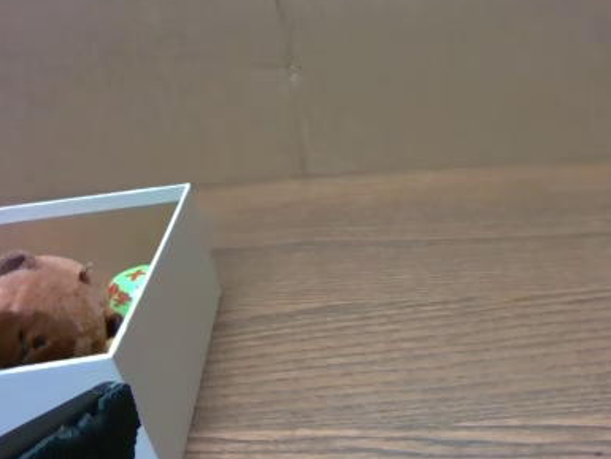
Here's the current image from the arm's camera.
What is the depth value of pixel (x=288, y=108)? Tell me briefly.
Answer:
The range from the camera to pixel (x=288, y=108) is 59.7 cm.
I want to know how far pixel (x=332, y=237) is from the camera. Tell me briefly.
Answer:
Measured from the camera, pixel (x=332, y=237) is 50.9 cm away.
How far off is pixel (x=386, y=129) from whoever took this picture? Tell me briefly.
Answer:
The image puts pixel (x=386, y=129) at a depth of 59.3 cm.
How much distance separates the camera from pixel (x=142, y=196)? Use a full sentence.
Answer:
In this image, the depth of pixel (x=142, y=196) is roughly 40.8 cm.
Less than 30 cm between the lens and pixel (x=568, y=96)?
Answer:
Nope.
Depth-wise, pixel (x=311, y=142) or pixel (x=513, y=345): which comes first? Use a full sentence.
Answer:
Looking at pixel (x=311, y=142) and pixel (x=513, y=345), what sits nearer the lens is pixel (x=513, y=345).
Distance from pixel (x=332, y=237) to pixel (x=142, y=196)? Tell me briefly.
Answer:
Pixel (x=142, y=196) and pixel (x=332, y=237) are 18.3 cm apart.
